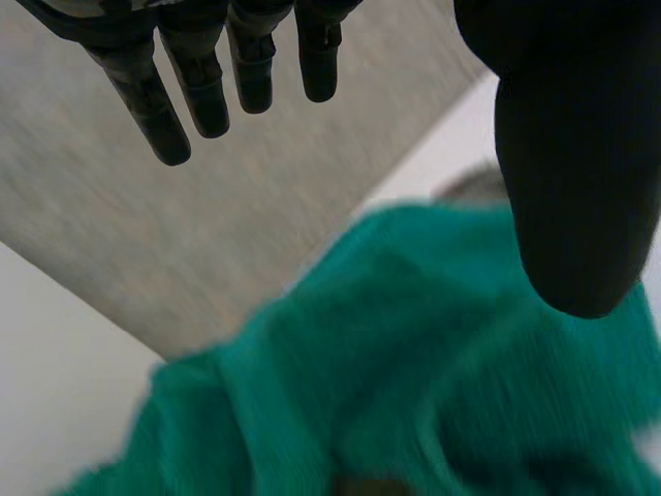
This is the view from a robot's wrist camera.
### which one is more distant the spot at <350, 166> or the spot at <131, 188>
The spot at <350, 166>

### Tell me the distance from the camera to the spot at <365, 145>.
Around 542 millimetres

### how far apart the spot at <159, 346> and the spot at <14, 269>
Around 177 millimetres

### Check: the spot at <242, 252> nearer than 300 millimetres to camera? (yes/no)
No

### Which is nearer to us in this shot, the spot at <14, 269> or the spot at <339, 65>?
The spot at <14, 269>

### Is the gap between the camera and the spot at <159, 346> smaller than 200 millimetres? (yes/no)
No

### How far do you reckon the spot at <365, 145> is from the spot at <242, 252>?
Around 215 millimetres

